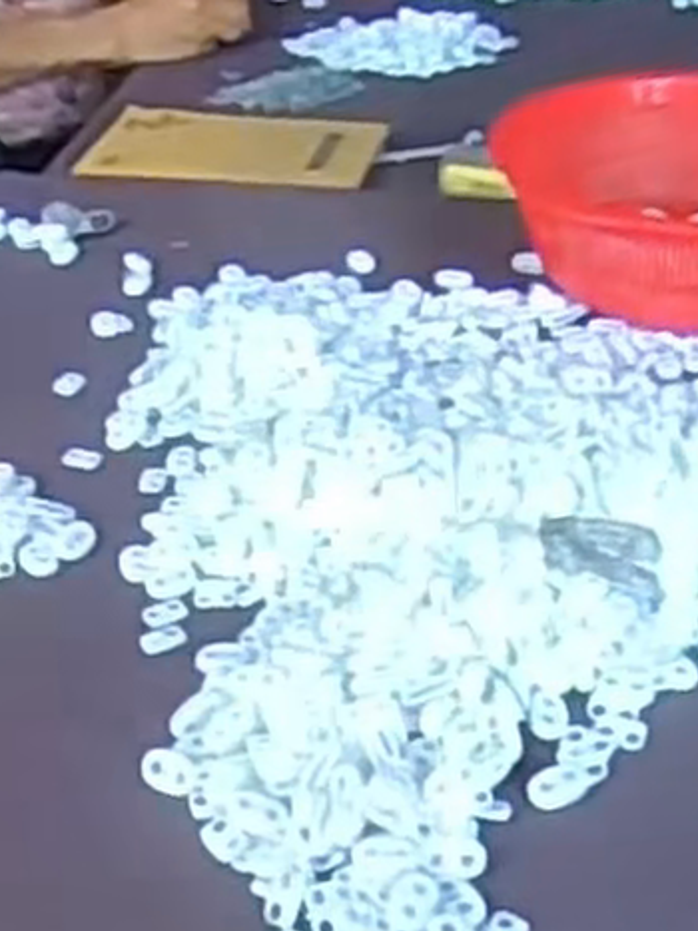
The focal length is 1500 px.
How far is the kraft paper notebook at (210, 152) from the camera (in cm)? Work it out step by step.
Edges: (95, 140), (378, 154)
Real size ≈ 20.8 cm
Apparent size = sqrt((378 - 95)^2 + (154 - 140)^2) = 283 px
Distance = focal length * real size / apparent size = 1500 * 20.8 / 283 = 110.2 cm
